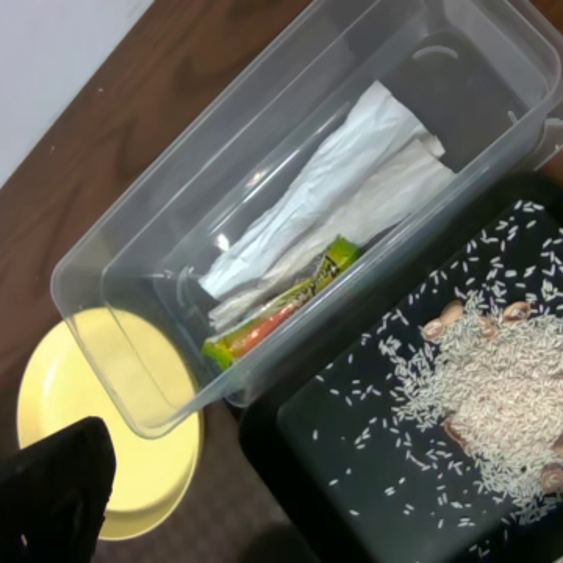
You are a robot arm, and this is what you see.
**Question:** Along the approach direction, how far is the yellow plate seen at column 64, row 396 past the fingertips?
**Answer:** 289 millimeters

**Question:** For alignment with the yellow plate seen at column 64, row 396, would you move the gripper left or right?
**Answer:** Left

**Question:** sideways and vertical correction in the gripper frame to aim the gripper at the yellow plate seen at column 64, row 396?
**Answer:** Left by 261 millimeters; down by 208 millimeters

